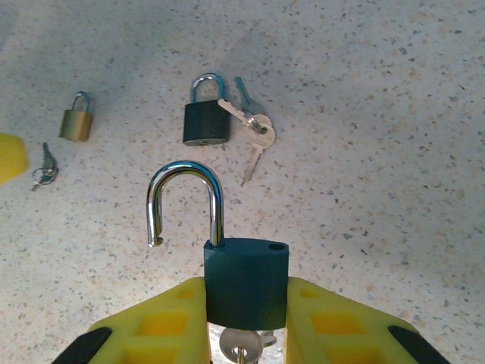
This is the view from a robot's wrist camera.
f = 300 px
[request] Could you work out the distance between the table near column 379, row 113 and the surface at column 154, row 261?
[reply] It's about 17.5 cm.
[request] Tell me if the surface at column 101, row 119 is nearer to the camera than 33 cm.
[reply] yes
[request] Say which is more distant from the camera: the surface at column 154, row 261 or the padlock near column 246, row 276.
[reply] I'd go with the surface at column 154, row 261.
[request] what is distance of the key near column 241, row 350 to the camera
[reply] Roughly 9.4 cm from the viewpoint.
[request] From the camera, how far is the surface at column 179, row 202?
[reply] It's about 20.9 cm away.
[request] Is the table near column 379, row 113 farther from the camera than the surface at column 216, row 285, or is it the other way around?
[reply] Farther: the table near column 379, row 113
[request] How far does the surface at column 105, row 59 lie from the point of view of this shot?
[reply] 25.5 cm or so.
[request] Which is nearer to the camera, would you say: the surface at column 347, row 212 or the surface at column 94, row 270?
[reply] The nearer one is the surface at column 347, row 212.
